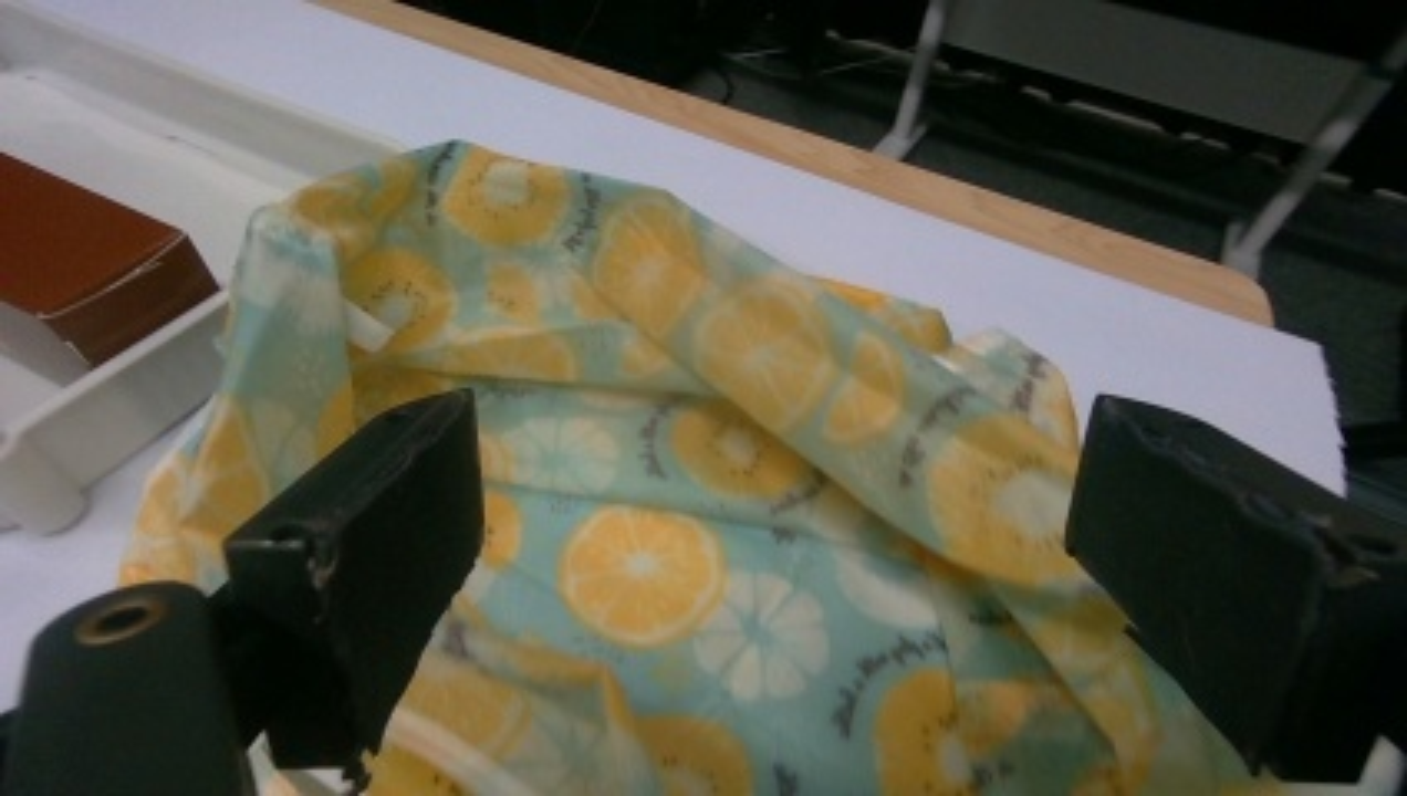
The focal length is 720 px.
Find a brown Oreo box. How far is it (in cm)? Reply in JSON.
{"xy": [104, 273], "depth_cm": 22.1}
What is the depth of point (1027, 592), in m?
0.175
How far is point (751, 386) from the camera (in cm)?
22.0
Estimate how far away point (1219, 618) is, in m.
0.069
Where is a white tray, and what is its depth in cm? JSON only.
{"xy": [137, 127], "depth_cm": 37.8}
